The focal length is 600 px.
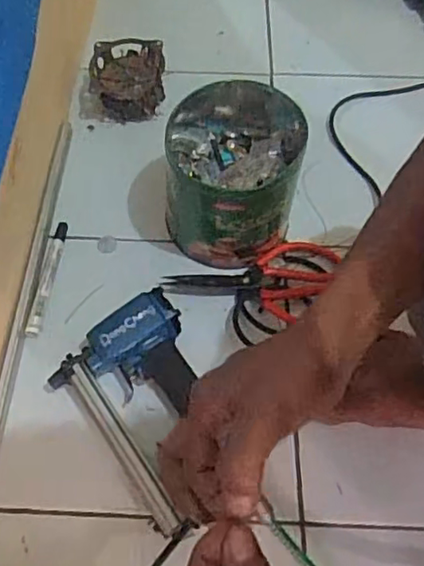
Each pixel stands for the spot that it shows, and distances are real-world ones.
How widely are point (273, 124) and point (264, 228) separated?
0.15m

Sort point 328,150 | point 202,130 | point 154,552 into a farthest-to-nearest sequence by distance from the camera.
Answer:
point 328,150 → point 202,130 → point 154,552

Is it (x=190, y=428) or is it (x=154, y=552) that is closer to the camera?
(x=190, y=428)

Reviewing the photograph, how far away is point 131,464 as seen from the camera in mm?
573

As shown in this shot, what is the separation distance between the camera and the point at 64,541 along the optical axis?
56.0 centimetres

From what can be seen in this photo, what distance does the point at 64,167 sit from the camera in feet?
2.42

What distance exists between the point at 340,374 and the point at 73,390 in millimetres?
318

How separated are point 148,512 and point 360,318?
30.2 centimetres

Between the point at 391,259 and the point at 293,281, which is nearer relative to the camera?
the point at 391,259

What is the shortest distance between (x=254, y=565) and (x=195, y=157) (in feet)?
1.52

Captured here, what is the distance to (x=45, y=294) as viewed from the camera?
25.54 inches

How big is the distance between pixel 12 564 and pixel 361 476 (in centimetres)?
32.4

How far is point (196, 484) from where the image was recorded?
0.37 m

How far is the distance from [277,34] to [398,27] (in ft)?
0.60

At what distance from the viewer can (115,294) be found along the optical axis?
0.66 m

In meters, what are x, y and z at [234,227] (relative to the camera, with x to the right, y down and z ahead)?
(0.023, -0.057, 0.614)

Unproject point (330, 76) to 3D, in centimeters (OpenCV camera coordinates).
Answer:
(17.0, -29.6, 83.6)

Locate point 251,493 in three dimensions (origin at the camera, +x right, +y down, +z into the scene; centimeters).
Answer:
(2.1, 11.2, 34.2)

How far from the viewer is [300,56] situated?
858mm

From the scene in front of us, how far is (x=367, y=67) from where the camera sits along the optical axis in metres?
0.85

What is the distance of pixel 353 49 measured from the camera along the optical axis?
2.839ft

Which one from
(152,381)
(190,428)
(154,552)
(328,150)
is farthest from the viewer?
(328,150)

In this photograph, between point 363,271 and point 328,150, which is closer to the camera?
point 363,271
